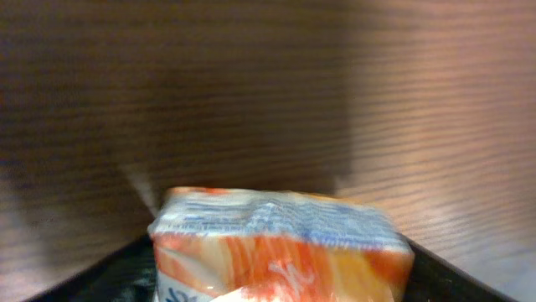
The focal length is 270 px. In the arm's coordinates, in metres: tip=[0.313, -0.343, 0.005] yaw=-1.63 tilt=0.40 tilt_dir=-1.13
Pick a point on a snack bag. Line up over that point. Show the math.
Snack bag: pixel (252, 246)
Going straight down, the gripper lands at: (256, 229)
Gap right in the picture ≈ -0.011 m
Gap up in the picture ≈ 0.017 m (as if seen from straight overhead; perspective puts the point's pixel below the landing spot)
Picture right, in the arm's axes = (cos(yaw), sin(yaw)) = (cos(-1.63), sin(-1.63)) = (-0.059, -0.998)
Picture up, in the arm's axes = (-sin(yaw), cos(yaw)) = (0.998, -0.059)
Move = gap right * picture right + gap up * picture up = -0.011 * (-0.059, -0.998) + 0.017 * (0.998, -0.059) = (0.018, 0.010) m
Goal = tip + move = (0.313, -0.343) + (0.018, 0.010) = (0.331, -0.333) m
Distance to move = sqrt(0.018^2 + 0.010^2) = 0.021 m
Already lined up (within 0.02 m)? 0.021 >= 0.02, so no
